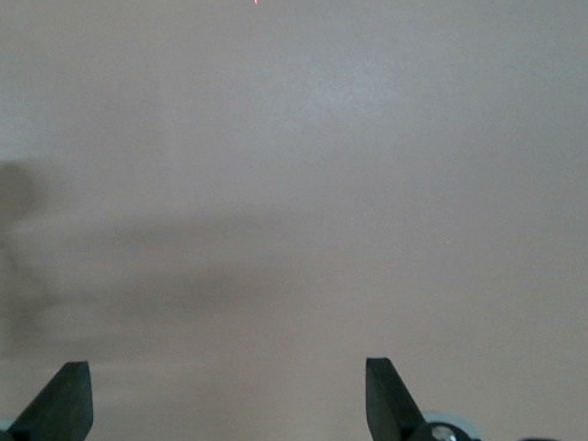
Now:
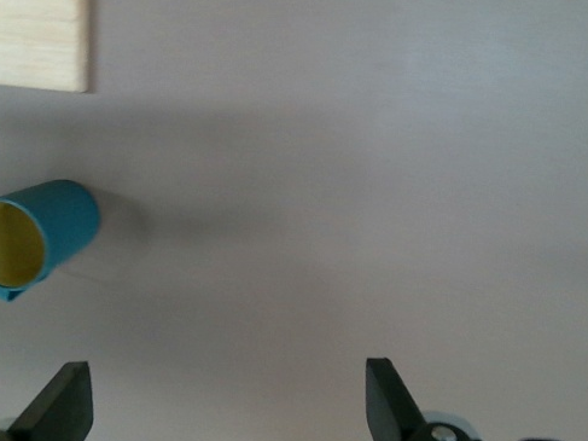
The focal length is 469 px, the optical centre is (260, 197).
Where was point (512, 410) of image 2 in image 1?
[299, 292]
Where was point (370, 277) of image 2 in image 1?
[181, 220]
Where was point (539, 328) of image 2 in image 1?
[298, 229]
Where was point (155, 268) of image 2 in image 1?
[33, 250]
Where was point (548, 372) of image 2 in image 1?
[314, 259]
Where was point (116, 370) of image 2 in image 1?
[19, 338]
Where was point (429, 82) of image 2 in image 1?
[185, 84]
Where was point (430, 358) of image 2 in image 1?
[236, 269]
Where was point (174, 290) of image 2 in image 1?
[50, 263]
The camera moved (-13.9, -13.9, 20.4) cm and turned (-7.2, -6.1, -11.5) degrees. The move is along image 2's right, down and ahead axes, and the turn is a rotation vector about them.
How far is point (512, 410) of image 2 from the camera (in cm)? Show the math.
In image 1: (299, 292)
Lens distortion: small
With the camera's turn undone = (299, 292) rotated by (7.2, 6.1, 11.5) degrees = (335, 244)
Disparity in x = 335 − 512 = -177 px
Pixels from centre = 335 − 260 = 75 px
Depth = (focal length × move right − pixels from centre × move ahead) / disparity = (469 × (-13.9) − 75 × 20.4) / (-177) = (-6519.1 − 1530) / (-177) = -8049.1 / (-177) = 45.5 cm
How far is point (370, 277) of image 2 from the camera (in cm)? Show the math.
In image 1: (181, 220)
Lens distortion: small
With the camera's turn undone = (181, 220) rotated by (7.2, 6.1, 11.5) degrees = (234, 150)
Disparity in x = 234 − 370 = -136 px
Pixels from centre = 234 − 260 = -26 px
Depth = (focal length × move right − pixels from centre × move ahead) / disparity = (469 × (-13.9) − (-26) × 20.4) / (-136) = (-6519.1 − (-530.4)) / (-136) = -5988.7 / (-136) = 44.0 cm
